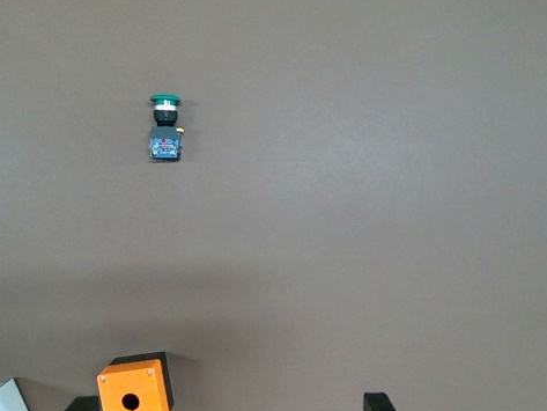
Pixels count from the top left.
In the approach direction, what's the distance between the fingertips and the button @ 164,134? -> 40.4cm along the approach axis.
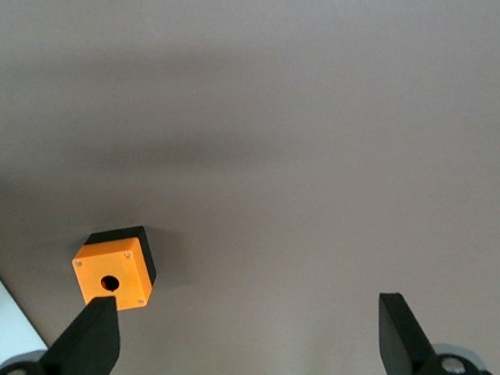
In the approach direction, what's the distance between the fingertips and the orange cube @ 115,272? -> 34.4cm along the approach axis.
